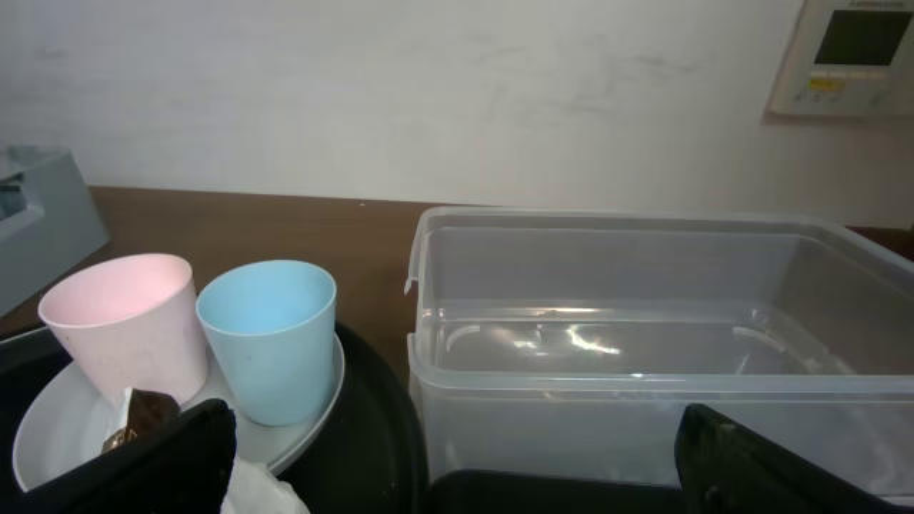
Q: In a 1x2 grid whose cells are indexed by increasing x, which cell contains the pink cup at <119, 334>, column 0 or column 1?
A: column 0
Q: Viewed in portrait after a clockwise quarter-turn, does the pink cup at <119, 334> lie toward the top or bottom?
A: top
